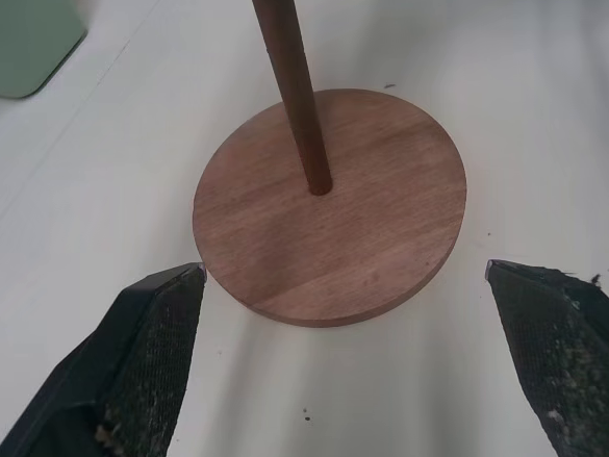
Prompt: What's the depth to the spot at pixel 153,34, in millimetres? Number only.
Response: 340

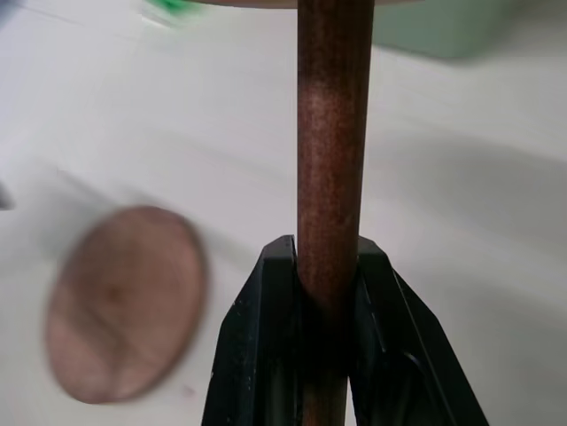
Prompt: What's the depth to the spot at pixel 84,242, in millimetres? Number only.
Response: 286

